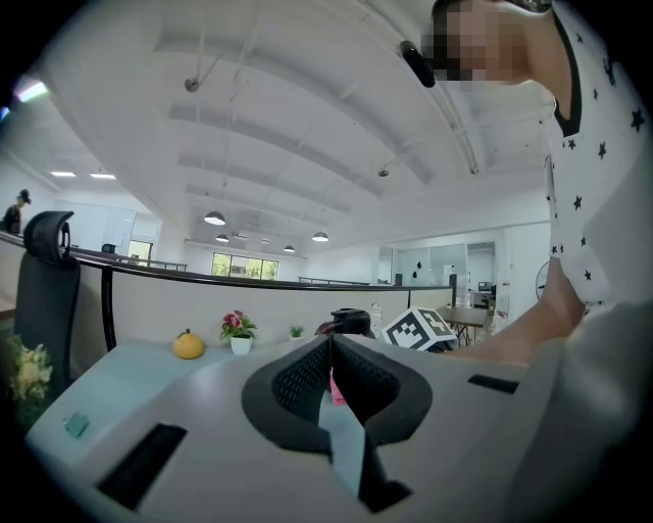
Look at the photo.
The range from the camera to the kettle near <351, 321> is 0.350 metres.
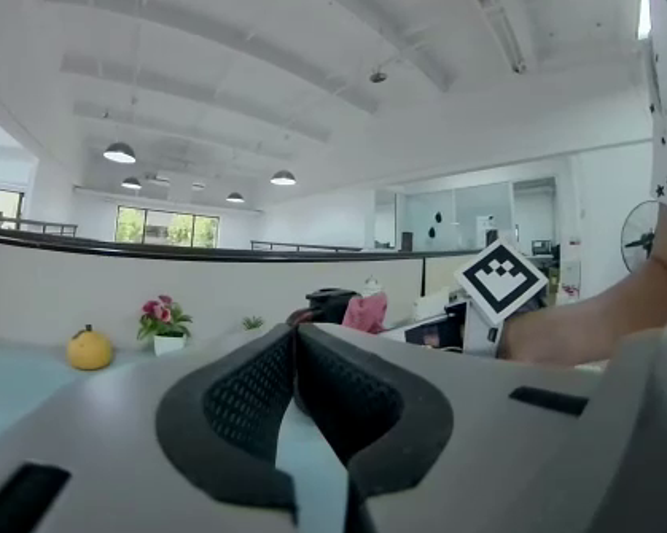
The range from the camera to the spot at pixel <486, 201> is 4.572 metres.
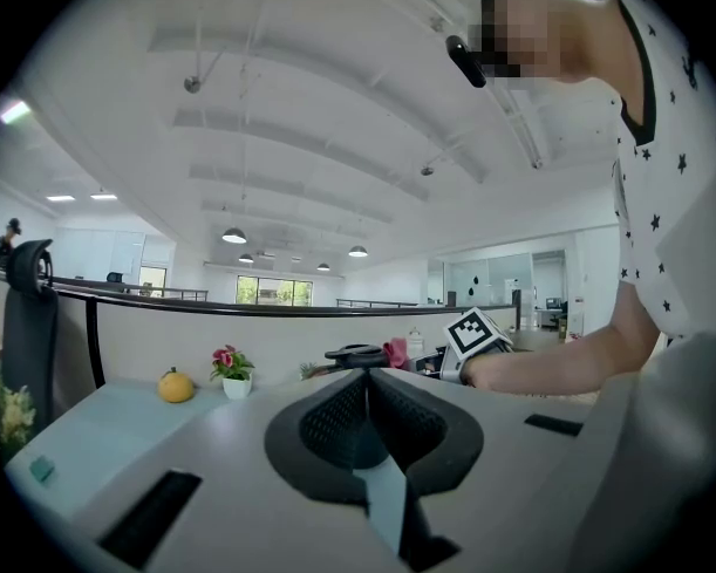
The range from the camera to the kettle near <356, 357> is 0.274 metres.
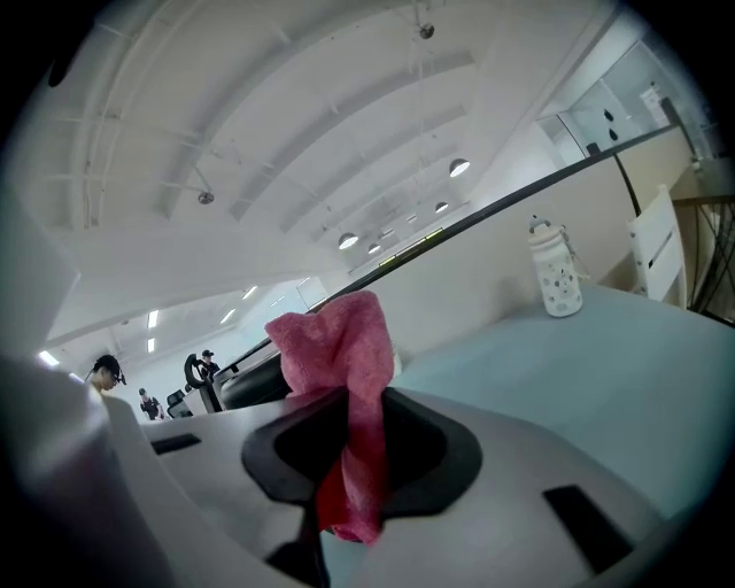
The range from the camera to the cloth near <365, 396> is 0.091 metres.
